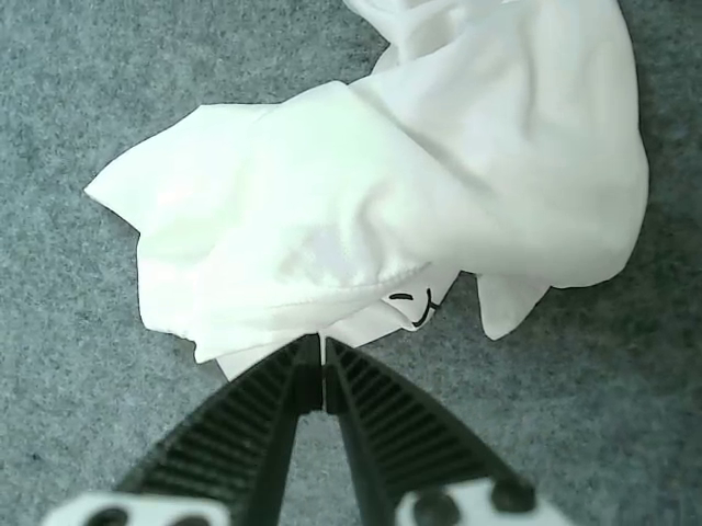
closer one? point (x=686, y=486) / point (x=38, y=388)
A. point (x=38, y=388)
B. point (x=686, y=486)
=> B.
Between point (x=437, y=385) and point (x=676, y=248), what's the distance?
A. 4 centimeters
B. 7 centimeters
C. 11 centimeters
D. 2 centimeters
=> C.
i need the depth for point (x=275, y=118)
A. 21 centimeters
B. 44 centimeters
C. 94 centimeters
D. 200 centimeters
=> A.
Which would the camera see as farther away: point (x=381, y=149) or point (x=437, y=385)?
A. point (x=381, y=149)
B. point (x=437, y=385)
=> B.
